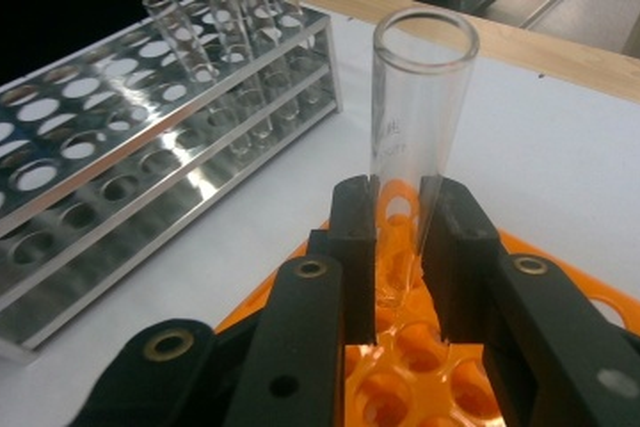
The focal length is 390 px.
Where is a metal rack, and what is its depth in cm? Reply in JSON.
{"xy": [127, 145], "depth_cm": 18.1}
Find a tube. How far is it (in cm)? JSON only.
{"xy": [404, 148], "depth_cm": 7.4}
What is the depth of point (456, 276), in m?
0.082
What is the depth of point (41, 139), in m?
0.184
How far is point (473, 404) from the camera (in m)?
0.130
